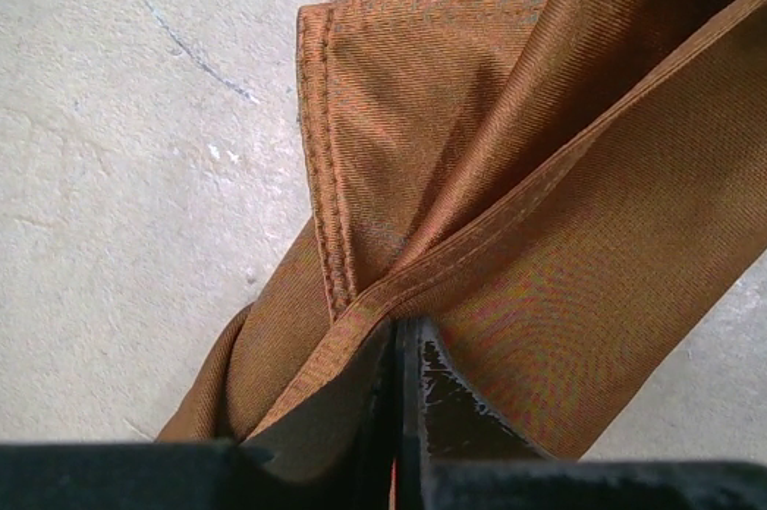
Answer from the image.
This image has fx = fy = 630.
If I wanted my jaws lined up with the cloth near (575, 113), how far would I slide sideways? Measure in m. Use signs: + is left. -> -0.034
Is the cloth beyond where the jaws end up after a 0.04 m advance along their pointing direction? (yes/no) -> no
